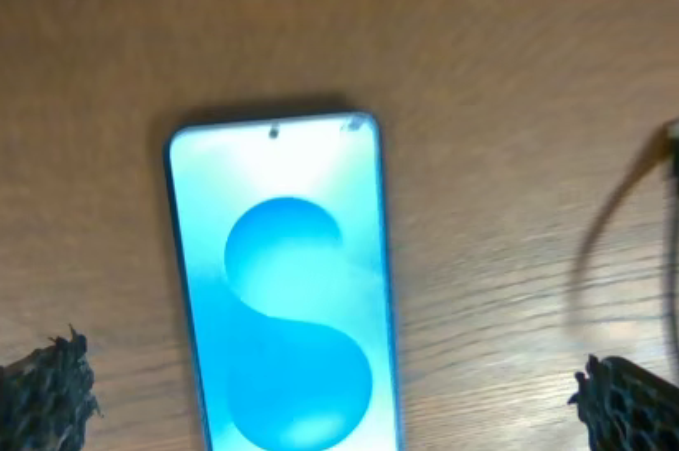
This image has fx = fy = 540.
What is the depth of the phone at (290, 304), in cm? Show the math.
Physical size: about 7.4 cm
Edges: (189, 313), (391, 297)
Apparent size = sqrt((391 - 189)^2 + (313 - 297)^2) = 203 px
Depth = focal length * physical size / apparent size = 540 * 7.4 / 203 = 19.7 cm
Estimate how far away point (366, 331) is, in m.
0.20
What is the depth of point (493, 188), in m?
0.21
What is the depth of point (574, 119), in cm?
21.4
